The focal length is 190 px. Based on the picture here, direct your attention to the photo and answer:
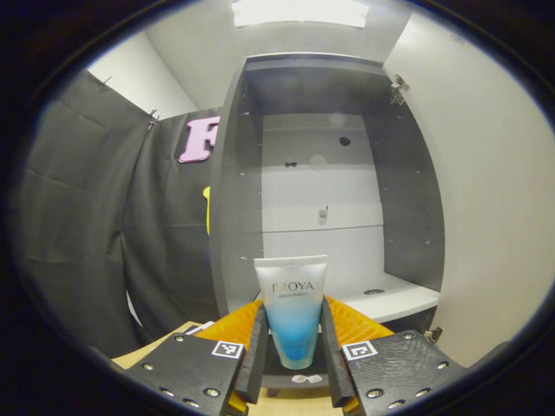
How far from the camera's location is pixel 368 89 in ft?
1.319

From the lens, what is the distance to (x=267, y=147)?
58.2cm

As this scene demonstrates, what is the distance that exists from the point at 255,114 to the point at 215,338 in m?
0.571

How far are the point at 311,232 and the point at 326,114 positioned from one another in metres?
0.499

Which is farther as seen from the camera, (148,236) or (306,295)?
(148,236)

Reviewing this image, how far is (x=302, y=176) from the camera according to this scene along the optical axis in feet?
1.809

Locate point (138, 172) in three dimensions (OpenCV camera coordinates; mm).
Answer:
(-859, -244, 873)

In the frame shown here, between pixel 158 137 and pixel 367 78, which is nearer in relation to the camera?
pixel 367 78

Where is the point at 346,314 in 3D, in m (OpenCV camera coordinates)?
(0.045, 0.082, 0.099)

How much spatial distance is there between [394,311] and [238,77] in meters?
0.597

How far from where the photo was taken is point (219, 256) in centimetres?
23.8

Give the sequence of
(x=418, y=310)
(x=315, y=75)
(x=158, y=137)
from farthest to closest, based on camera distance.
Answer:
(x=158, y=137) → (x=315, y=75) → (x=418, y=310)

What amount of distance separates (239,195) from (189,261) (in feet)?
2.059

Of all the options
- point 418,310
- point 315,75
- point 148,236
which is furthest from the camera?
point 148,236

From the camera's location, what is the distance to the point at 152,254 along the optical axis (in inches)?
30.07

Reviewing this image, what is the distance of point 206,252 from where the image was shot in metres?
0.774

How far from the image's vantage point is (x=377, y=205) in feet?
1.669

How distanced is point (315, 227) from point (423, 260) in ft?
1.014

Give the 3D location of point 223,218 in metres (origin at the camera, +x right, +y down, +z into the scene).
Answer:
(-0.079, 0.017, 0.262)

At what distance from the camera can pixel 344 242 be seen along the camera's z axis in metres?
0.498

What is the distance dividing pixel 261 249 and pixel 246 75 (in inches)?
20.94

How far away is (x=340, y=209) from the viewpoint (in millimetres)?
519

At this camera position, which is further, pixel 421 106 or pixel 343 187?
pixel 343 187
